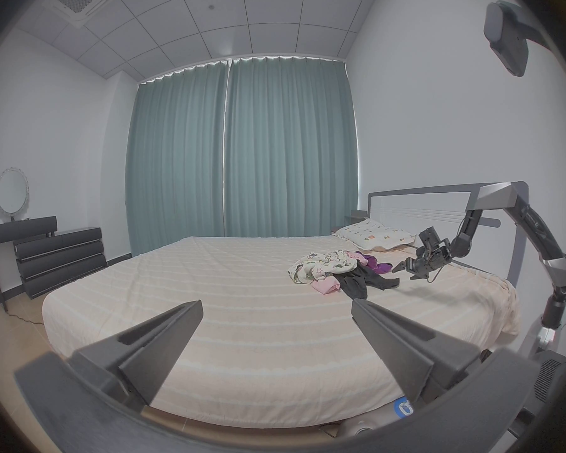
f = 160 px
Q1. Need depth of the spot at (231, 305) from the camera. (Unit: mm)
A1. 501 millimeters.

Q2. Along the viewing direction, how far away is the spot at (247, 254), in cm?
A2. The spot at (247, 254) sits about 106.3 centimeters away.

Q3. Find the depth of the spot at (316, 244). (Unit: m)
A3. It's about 1.319 meters away.

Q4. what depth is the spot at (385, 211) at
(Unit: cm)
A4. Depth: 137.3 centimeters.

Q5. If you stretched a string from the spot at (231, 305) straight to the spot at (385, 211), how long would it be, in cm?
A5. Best guess: 147.7 centimeters.

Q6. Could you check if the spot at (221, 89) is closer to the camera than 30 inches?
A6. No.

